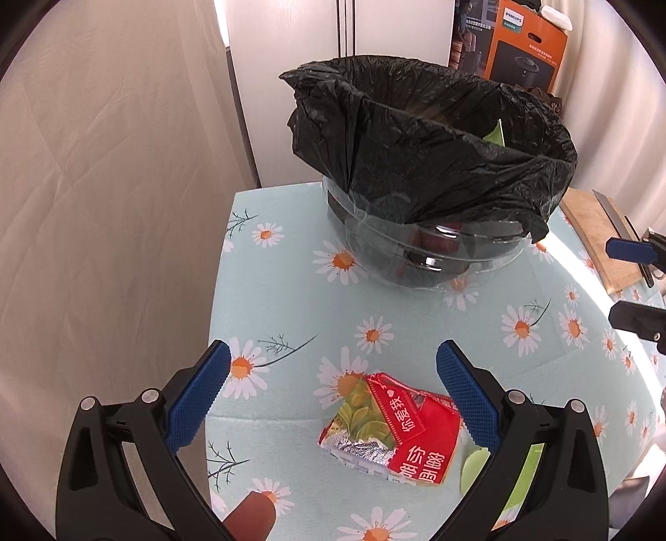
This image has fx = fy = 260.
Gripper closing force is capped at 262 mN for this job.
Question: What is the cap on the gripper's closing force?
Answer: 262 mN

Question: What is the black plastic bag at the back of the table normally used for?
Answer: It is normally used to line a bin and hold rubbish.

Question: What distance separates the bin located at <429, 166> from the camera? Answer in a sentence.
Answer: In this image, the depth of the bin located at <429, 166> is roughly 11.8 centimeters.

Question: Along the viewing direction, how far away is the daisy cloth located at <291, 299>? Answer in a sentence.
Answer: In this image, the depth of the daisy cloth located at <291, 299> is roughly 26.0 centimeters.

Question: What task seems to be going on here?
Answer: The gripper seems to be clearing rubbish off the table to put it in the bin.

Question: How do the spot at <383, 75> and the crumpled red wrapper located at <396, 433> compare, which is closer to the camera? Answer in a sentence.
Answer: Of the spot at <383, 75> and the crumpled red wrapper located at <396, 433>, the camera is closer to the crumpled red wrapper located at <396, 433>.

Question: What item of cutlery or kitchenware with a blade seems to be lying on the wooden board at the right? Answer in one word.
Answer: Knife

